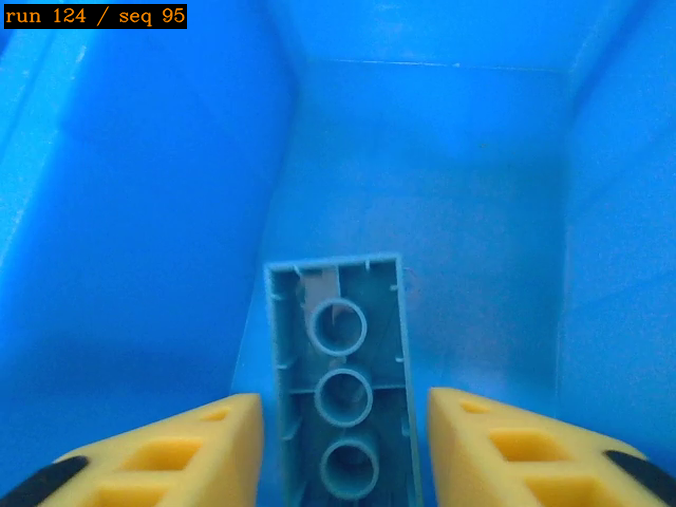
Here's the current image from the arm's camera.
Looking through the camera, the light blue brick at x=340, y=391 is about 10.2 cm away.
